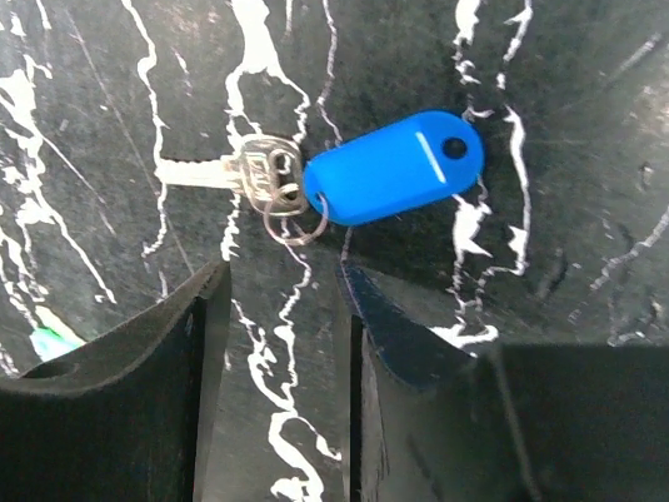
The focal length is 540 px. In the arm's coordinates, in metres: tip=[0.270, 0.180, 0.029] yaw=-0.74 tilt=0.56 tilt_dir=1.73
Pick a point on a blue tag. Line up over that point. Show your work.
Blue tag: at (409, 164)
Going straight down, the gripper lands at: (304, 239)
Offset right in the image ≈ 0.030 m
Offset up in the image ≈ 0.034 m
Image right, in the arm's axes = (cos(yaw), sin(yaw)) = (cos(-0.74), sin(-0.74)) = (0.738, -0.674)
Image up, in the arm's axes = (-sin(yaw), cos(yaw)) = (0.674, 0.738)
Move = offset right * image right + offset up * image up = 0.030 * (0.738, -0.674) + 0.034 * (0.674, 0.738) = (0.045, 0.005) m
Goal = tip + move = (0.270, 0.180) + (0.045, 0.005) = (0.315, 0.185) m
Distance to move = sqrt(0.045^2 + 0.005^2) = 0.045 m
Already lined up (within 0.02 m)? 0.045 >= 0.02, so no
